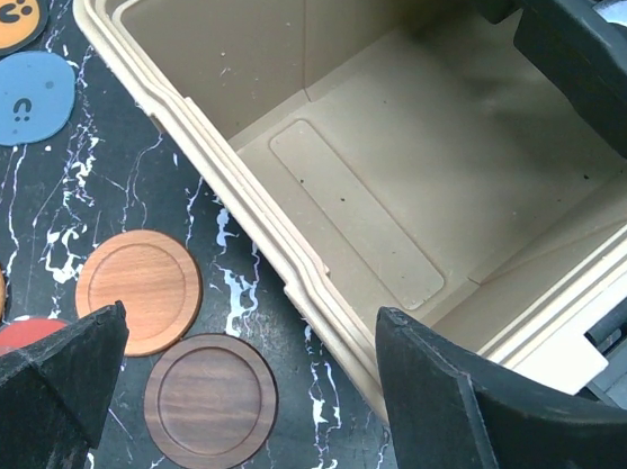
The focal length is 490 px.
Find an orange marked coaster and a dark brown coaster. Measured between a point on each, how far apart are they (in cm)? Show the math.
Orange marked coaster: at (140, 269), depth: about 34.7 cm
Dark brown coaster: at (209, 389), depth: about 32.5 cm
Difference across the image: about 9.5 cm
Depth difference = 34.7 - 32.5 = 2.2 cm
Straight-line distance = sqrt(difference across the image^2 + depth difference^2) = sqrt(9.5^2 + 2.2^2) = 9.8 cm
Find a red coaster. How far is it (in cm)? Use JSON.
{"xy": [7, 336], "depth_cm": 34.4}
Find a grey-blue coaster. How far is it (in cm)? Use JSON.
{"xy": [20, 109], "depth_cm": 38.9}
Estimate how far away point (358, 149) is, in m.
0.365
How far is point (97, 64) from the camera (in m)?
0.398
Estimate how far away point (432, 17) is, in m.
0.383
